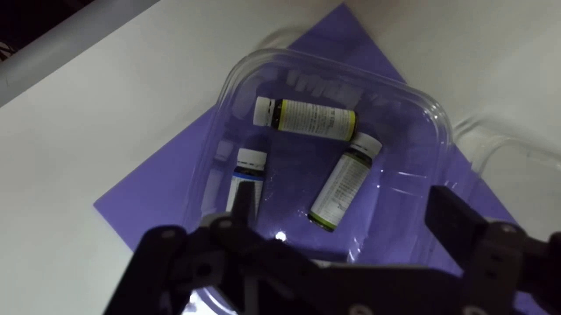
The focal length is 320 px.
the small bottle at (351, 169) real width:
2.3 cm
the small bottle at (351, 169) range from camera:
24.4 cm
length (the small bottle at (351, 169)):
7.9 cm
